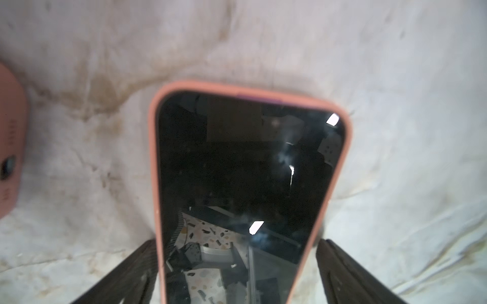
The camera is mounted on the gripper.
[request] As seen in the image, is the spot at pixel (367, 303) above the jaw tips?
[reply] No.
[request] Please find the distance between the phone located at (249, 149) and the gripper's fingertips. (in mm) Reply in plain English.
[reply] The phone located at (249, 149) lies roughly 56 mm from the fingertips.
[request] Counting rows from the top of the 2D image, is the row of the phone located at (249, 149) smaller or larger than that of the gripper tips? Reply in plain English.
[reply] The row number is smaller for the phone located at (249, 149).
